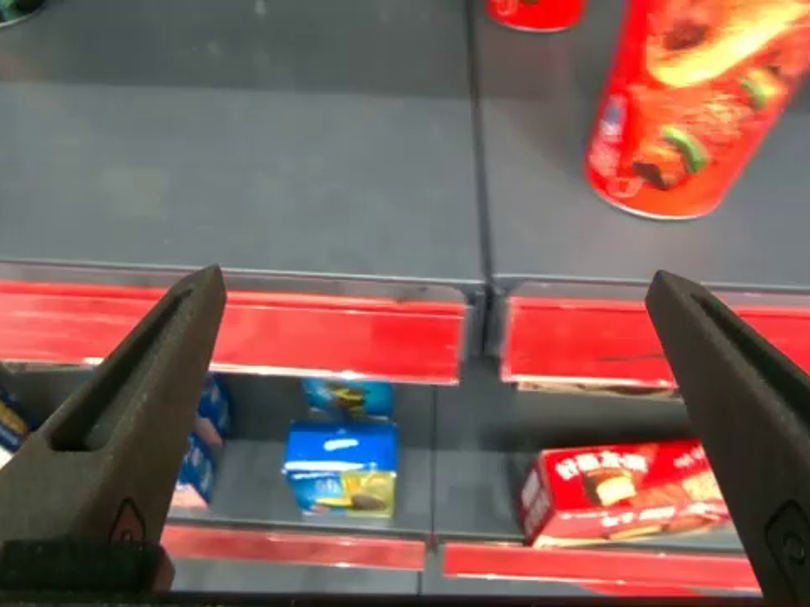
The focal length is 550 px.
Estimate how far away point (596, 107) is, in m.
0.30
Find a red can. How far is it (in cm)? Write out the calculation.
Position in the image: (701, 102)
Endpoints: (613, 69), (779, 117)
Size in pixels = √((779 − 613)² + (117 − 69)²) = 173 px
Real size ≈ 6.5 cm
Depth = focal length × real size ÷ size in pixels = 550 × 6.5 ÷ 173 = 20.7 cm
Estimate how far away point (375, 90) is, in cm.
31.6
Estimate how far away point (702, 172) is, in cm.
22.7
